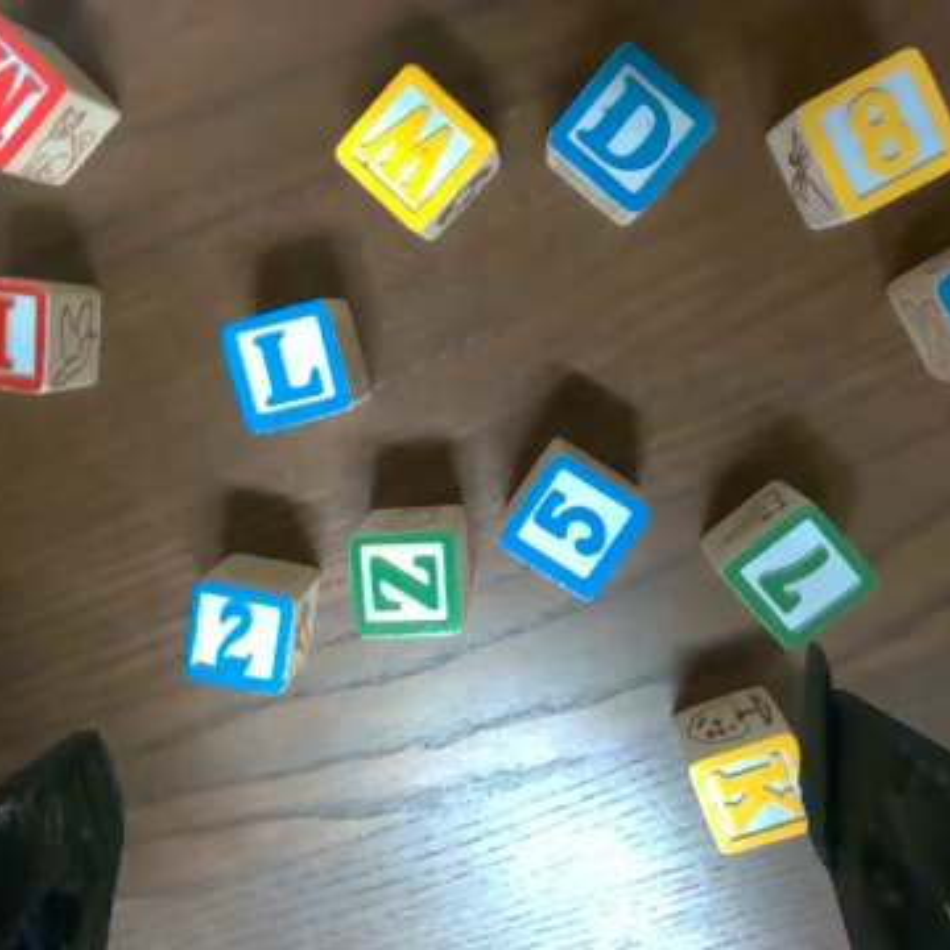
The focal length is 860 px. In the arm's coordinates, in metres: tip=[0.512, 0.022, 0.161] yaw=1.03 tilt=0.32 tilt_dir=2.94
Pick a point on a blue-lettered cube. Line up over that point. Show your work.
Blue-lettered cube: pixel (579, 515)
Where the gripper would land: (495, 536)
Offset right in the image ≈ 0.022 m
Offset up in the image ≈ 0.006 m
Image right, in the arm's axes = (cos(yaw), sin(yaw)) = (cos(1.03), sin(1.03)) = (0.515, 0.857)
Image up, in the arm's axes = (-sin(yaw), cos(yaw)) = (-0.857, 0.515)
Move = offset right × image right + offset up × image up = 0.022 × (0.515, 0.857) + 0.006 × (-0.857, 0.515) = (0.006, 0.022) m
Target = tip + move = (0.512, 0.022) + (0.006, 0.022) = (0.518, 0.044) m
Length of the move = √(0.006² + 0.022²) = 0.023 m
Lined up before moving (within 0.02 m)? 0.023 ≥ 0.02, so no
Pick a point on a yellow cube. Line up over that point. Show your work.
Yellow cube: pixel (420, 154)
Where the gripper would land: (495, 536)
Offset right in the image ≈ -0.020 m
Offset up in the image ≈ 0.098 m
Image right, in the arm's axes = (cos(yaw), sin(yaw)) = (cos(1.03), sin(1.03)) = (0.515, 0.857)
Image up, in the arm's axes = (-sin(yaw), cos(yaw)) = (-0.857, 0.515)
Move = offset right × image right + offset up × image up = -0.020 × (0.515, 0.857) + 0.098 × (-0.857, 0.515) = (-0.094, 0.033) m
Target = tip + move = (0.512, 0.022) + (-0.094, 0.033) = (0.418, 0.055) m
Length of the move = √((-0.094)² + 0.033²) = 0.100 m
Lined up before moving (within 0.02 m)? 0.100 ≥ 0.02, so no
